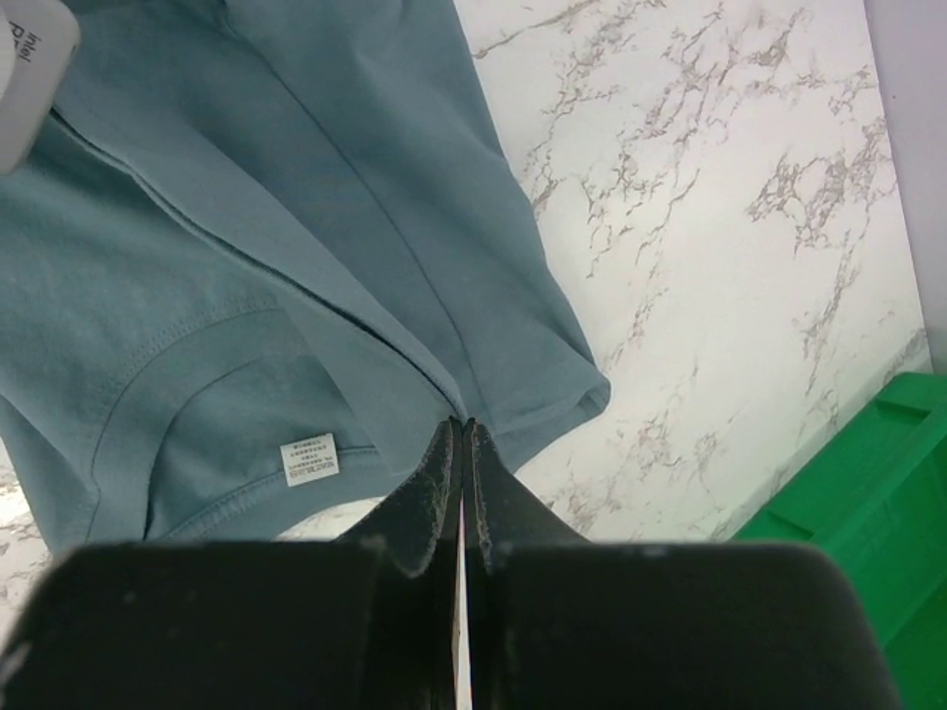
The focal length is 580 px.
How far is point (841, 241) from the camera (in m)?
0.398
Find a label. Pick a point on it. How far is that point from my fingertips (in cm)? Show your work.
Where the fingertips would meet: pixel (463, 437), depth: about 14.9 cm
Label: pixel (309, 457), depth: about 28.0 cm
Forward = object depth - fingertip depth = 28.0 - 14.9 = 13.1 cm
Right of the fingertips: about -7.6 cm
Down from the fingertips: about 2.8 cm
Straight-line distance = sqrt(forward^2 + right^2 + down^2) = sqrt(13.1^2 + (-7.6)^2 + 2.8^2) = 15.4 cm
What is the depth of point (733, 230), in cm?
35.9
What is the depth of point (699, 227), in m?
0.349
